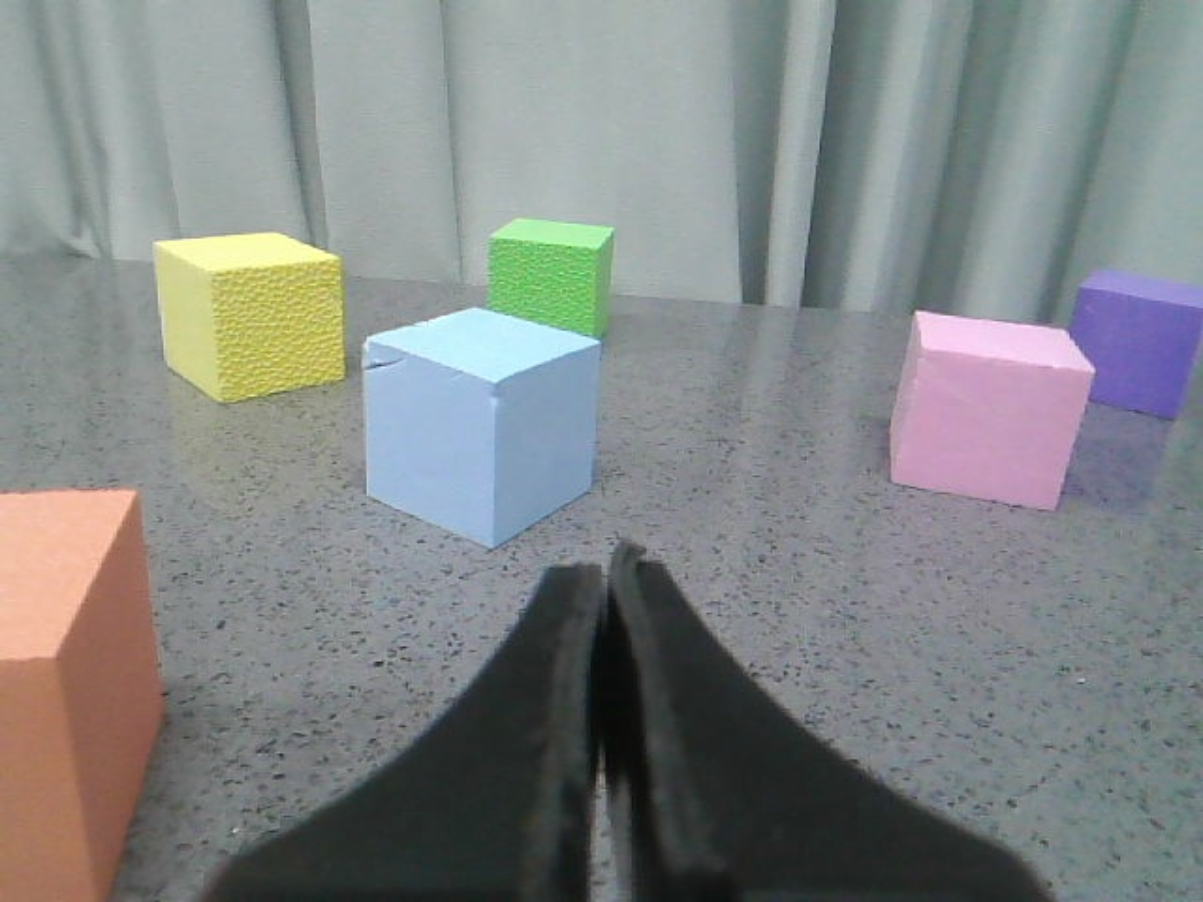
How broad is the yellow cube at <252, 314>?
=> 9 centimeters
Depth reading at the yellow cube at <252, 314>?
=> 40 centimeters
